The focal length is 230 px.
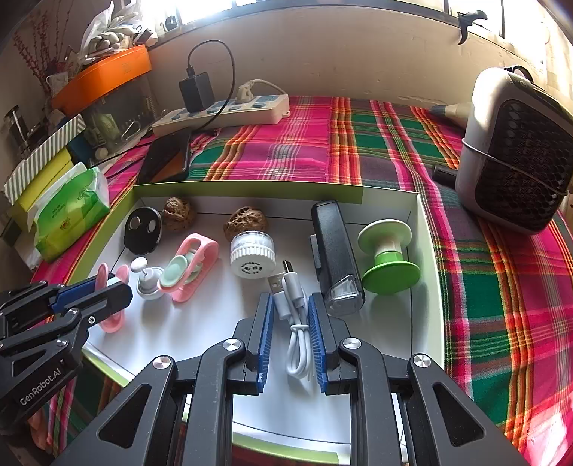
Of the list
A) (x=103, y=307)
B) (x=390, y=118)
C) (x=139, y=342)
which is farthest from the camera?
(x=390, y=118)

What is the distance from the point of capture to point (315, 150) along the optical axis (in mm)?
241

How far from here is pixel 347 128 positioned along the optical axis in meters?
0.278

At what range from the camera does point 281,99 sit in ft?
1.014

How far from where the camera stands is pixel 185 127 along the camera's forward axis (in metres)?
0.331

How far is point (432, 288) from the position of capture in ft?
0.305

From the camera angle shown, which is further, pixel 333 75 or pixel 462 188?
pixel 333 75

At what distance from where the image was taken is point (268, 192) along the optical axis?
0.159 m

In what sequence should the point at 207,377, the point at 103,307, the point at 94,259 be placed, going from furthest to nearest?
1. the point at 94,259
2. the point at 103,307
3. the point at 207,377

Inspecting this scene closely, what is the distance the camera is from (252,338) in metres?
0.082

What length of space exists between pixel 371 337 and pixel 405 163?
184 millimetres

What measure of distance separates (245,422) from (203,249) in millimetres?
106

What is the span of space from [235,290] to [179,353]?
5.5cm

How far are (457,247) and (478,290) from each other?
38 mm

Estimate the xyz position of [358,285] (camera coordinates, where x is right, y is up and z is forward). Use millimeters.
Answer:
(35, -25, 105)

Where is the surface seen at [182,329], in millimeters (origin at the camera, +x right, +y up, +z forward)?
(-66, -60, 126)

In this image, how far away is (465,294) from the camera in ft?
0.379

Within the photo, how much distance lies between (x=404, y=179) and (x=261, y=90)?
0.343 meters

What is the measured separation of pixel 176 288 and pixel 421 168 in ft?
0.811

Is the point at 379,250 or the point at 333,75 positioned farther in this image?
the point at 333,75

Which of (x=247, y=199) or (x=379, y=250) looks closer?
(x=379, y=250)

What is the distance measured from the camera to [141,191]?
18.3 centimetres

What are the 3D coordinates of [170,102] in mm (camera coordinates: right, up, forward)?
(-289, 328, 454)
